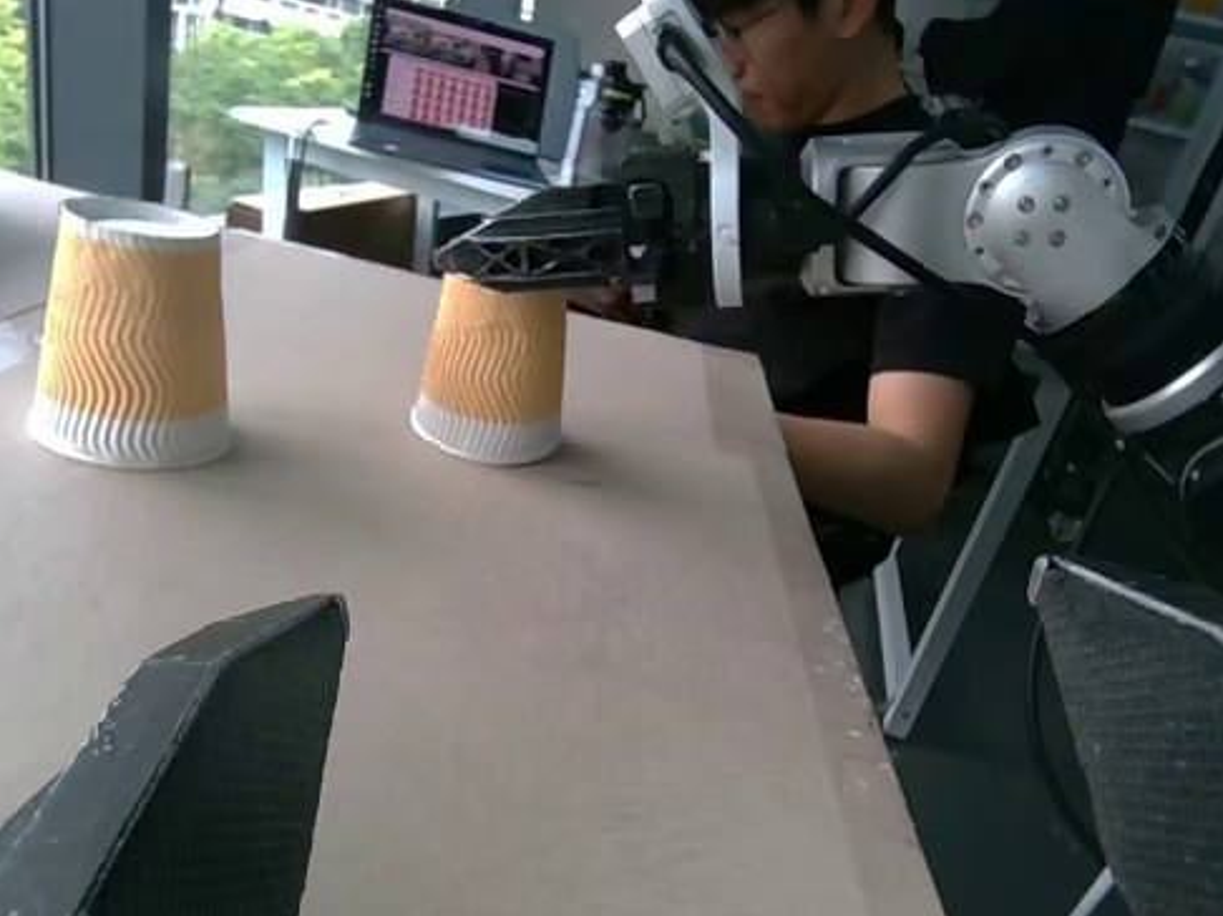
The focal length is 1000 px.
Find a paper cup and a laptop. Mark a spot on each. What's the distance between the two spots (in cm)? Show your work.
Paper cup: pixel (134, 335), depth ≈ 34.8 cm
Laptop: pixel (454, 84), depth ≈ 148.9 cm
Difference across the image ≈ 64.7 cm
Depth difference = 148.9 − 34.8 = 114.1 cm
Straight-line distance = √(difference across the image² + depth difference²) = √(64.7² + 114.1²) = 131.2 cm
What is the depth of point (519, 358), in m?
0.429
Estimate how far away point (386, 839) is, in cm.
23.6
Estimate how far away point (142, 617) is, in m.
0.288
